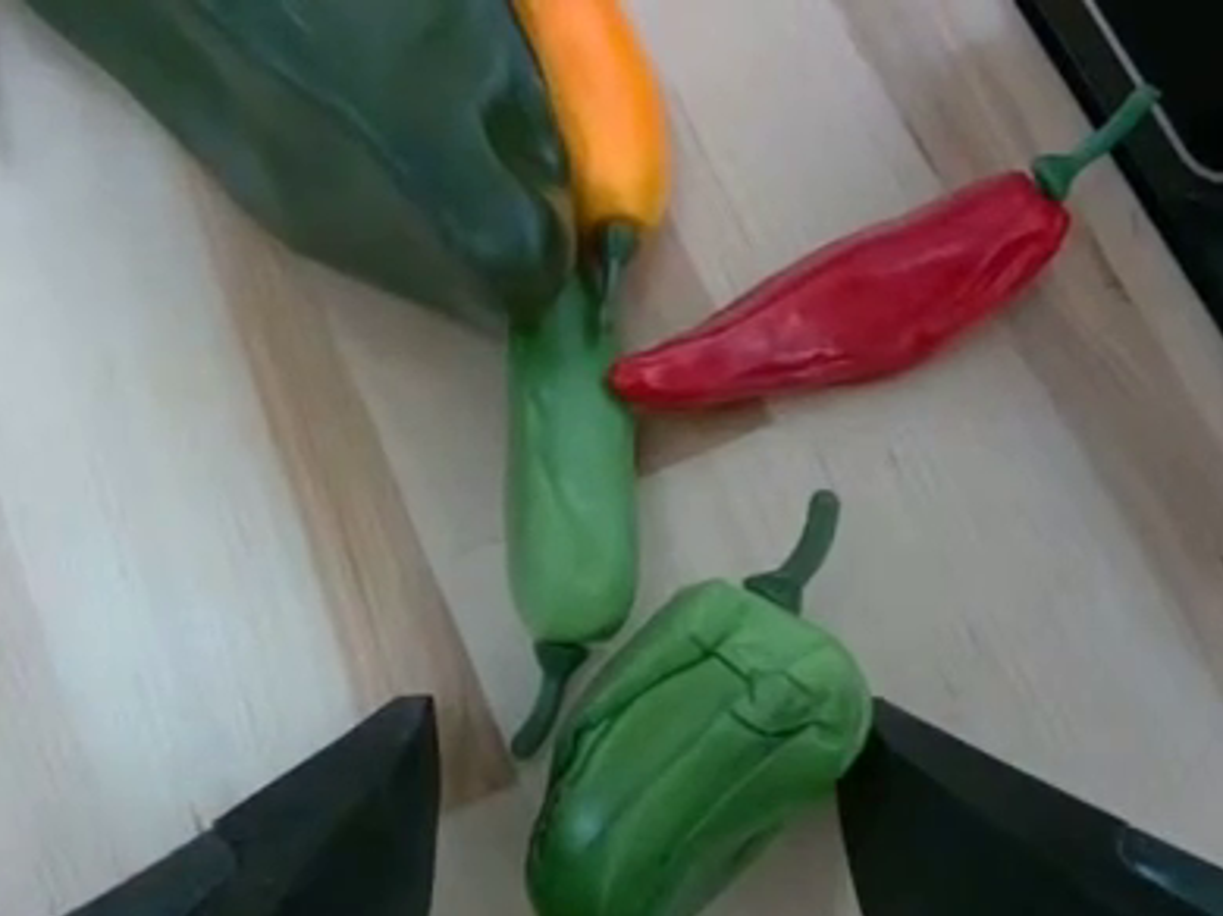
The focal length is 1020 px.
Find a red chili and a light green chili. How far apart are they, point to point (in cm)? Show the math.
Red chili: at (851, 290), depth ≈ 11.2 cm
Light green chili: at (572, 500), depth ≈ 10.7 cm
Gap in the image plane ≈ 3.9 cm
Depth gap = 11.2 − 10.7 = 0.5 cm
Straight-line distance = √(gap in the image plane² + depth gap²) = √(3.9² + 0.5²) = 3.9 cm
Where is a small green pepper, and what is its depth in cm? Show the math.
Position in the image: (688, 770)
Edge pixels: (624, 643), (786, 822)
Span in the image = √((786 − 624)² + (822 − 643)²) = 241 px
True span ≈ 2.2 cm
Depth = focal length × true span / span in the image = 1020 × 2.2 / 241 = 9.3 cm
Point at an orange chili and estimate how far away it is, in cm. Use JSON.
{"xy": [597, 114], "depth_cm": 11.1}
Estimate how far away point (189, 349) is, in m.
0.122
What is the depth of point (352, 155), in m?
0.100
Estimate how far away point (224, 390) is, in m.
0.121
